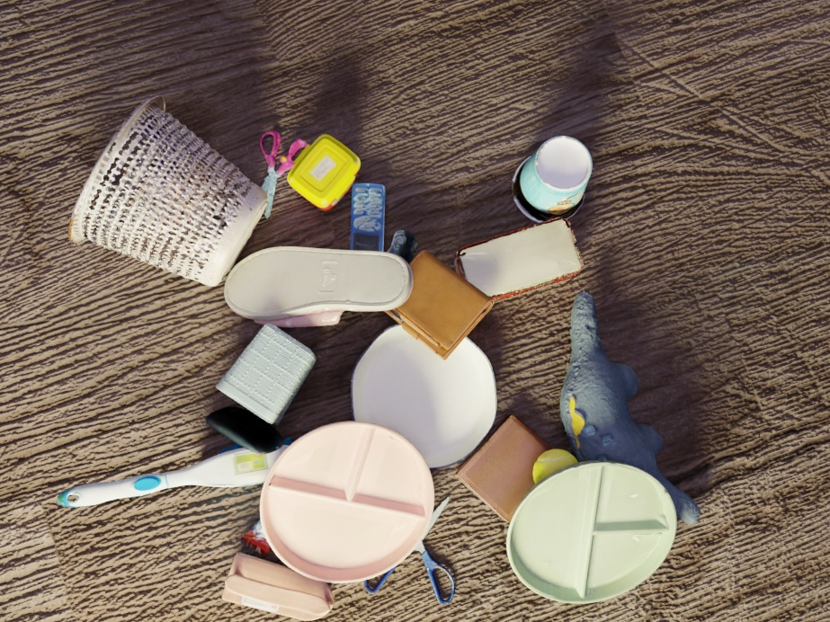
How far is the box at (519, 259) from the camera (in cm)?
116.6
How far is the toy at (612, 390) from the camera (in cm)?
113.6
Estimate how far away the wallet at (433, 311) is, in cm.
113.0
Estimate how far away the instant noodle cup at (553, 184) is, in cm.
116.1
